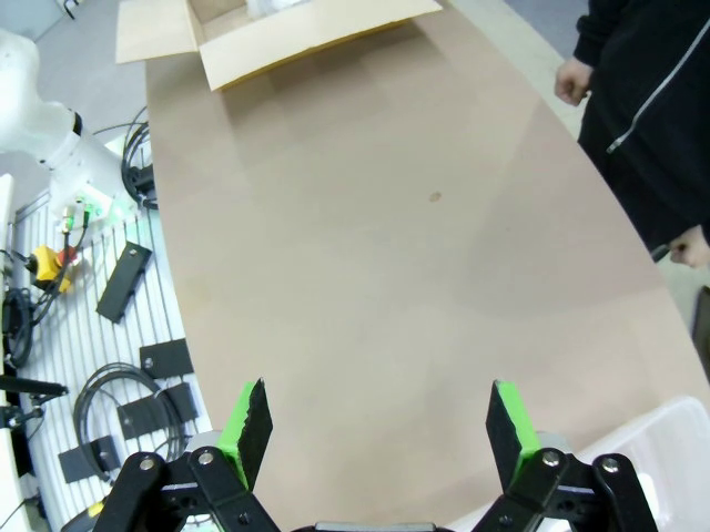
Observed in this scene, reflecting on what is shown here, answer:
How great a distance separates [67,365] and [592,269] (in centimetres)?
89.7

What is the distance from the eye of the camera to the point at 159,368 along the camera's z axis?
59.1 cm

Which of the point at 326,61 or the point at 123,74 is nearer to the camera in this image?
the point at 326,61

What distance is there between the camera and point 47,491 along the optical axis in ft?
1.78

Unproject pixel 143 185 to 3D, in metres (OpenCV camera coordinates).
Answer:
(-0.417, -0.176, 0.705)

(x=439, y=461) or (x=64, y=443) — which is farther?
(x=64, y=443)

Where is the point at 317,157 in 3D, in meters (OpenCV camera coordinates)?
(-0.050, -0.160, 0.531)

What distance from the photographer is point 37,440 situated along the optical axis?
58.0 centimetres

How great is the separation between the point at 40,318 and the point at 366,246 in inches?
26.44

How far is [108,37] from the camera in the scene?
2186 millimetres

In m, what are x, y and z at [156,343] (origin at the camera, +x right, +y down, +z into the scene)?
(-0.336, 0.116, 0.620)

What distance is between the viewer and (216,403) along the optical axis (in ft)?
1.44

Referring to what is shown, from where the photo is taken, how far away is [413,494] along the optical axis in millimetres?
383

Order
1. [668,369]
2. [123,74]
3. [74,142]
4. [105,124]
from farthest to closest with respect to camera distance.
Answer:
1. [123,74]
2. [105,124]
3. [74,142]
4. [668,369]

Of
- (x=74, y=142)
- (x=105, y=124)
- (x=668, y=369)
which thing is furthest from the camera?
(x=105, y=124)

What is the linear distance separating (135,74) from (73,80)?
66.9 cm

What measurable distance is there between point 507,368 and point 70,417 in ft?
2.45

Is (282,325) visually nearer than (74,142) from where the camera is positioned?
Yes

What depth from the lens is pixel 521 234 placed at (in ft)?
1.53

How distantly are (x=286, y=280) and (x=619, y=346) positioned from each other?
0.42 metres

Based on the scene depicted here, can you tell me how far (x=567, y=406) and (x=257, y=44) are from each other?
0.60 metres

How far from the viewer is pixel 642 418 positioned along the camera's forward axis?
0.33 meters

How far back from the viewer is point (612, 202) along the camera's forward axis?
18.35 inches
